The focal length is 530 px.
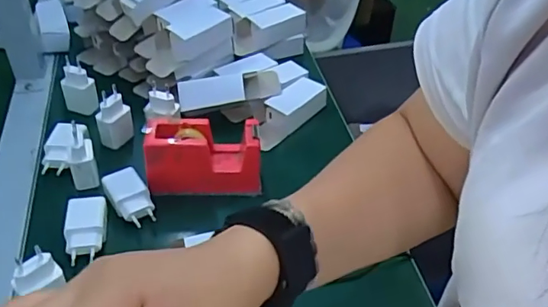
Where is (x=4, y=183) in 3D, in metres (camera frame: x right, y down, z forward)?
(-0.382, 0.043, 0.746)

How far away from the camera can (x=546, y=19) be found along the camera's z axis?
0.199 metres

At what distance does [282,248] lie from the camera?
0.856 feet

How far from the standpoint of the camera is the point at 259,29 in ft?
2.624

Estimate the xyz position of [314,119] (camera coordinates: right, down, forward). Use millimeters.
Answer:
(57, -48, 727)

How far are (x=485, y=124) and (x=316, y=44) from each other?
99.9 centimetres

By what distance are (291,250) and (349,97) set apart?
0.888m

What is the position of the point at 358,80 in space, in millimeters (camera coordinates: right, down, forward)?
(176, -153, 1098)

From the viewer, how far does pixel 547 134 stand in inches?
7.81

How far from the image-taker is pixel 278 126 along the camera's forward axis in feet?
2.341

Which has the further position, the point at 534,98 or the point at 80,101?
the point at 80,101

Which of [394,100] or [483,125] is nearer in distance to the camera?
[483,125]

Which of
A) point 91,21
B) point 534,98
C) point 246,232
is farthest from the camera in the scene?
point 91,21

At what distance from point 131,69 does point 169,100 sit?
15.1cm

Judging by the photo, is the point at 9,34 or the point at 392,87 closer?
the point at 9,34

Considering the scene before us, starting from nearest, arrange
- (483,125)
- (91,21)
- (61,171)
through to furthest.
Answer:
(483,125)
(61,171)
(91,21)

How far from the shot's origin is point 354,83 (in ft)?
3.611

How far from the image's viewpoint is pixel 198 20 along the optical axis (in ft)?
2.375

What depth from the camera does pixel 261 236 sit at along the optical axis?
0.262m

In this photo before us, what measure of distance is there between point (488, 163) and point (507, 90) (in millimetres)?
32

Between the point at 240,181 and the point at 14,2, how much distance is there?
0.474 m

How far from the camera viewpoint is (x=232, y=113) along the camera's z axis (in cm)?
71.2

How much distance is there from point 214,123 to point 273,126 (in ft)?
0.269
